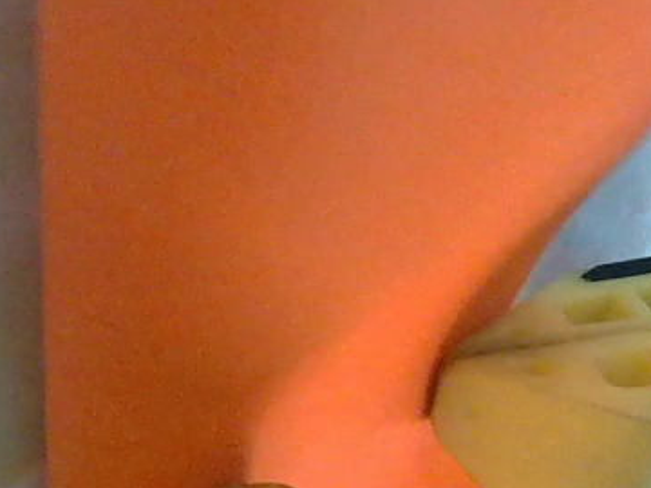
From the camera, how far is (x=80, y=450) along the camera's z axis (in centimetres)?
6.9

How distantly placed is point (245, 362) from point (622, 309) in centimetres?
7.6

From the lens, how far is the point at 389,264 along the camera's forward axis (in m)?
0.101

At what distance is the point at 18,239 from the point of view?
5.8cm

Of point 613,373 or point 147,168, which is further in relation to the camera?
point 613,373

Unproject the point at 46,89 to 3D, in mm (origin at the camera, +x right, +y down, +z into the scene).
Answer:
(-23, -13, 56)

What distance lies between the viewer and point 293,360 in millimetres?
90

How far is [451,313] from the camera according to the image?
0.396 feet

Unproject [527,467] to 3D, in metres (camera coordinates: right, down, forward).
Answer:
(0.031, 0.035, 0.113)

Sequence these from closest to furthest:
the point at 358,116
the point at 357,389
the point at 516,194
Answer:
the point at 358,116
the point at 357,389
the point at 516,194

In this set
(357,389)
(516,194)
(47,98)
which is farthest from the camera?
(516,194)

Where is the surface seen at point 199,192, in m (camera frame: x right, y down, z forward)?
(-0.012, -0.005, 0.069)

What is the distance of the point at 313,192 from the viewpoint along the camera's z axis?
83 millimetres

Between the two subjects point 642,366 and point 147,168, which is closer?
point 147,168

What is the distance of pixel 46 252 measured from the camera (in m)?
0.060

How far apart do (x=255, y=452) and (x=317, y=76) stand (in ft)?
0.156

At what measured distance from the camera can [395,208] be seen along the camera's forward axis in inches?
3.84

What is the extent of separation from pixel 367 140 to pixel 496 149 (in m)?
0.036

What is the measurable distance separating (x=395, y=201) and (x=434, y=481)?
6.5 centimetres

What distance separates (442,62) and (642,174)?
0.347 ft

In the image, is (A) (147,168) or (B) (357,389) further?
(B) (357,389)

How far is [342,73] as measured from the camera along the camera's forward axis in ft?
0.263
